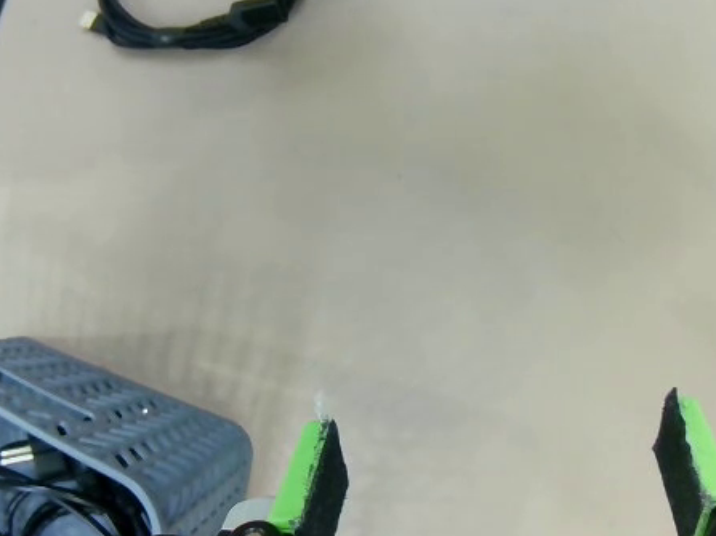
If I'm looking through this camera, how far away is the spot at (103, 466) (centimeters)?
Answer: 20.9 cm
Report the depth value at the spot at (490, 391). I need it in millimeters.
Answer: 305 mm
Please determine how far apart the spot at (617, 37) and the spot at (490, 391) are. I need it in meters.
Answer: 0.212 m
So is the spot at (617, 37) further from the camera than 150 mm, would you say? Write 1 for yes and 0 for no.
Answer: 1
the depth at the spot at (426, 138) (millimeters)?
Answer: 312 mm
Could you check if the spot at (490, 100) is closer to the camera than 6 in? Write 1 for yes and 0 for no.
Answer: 0
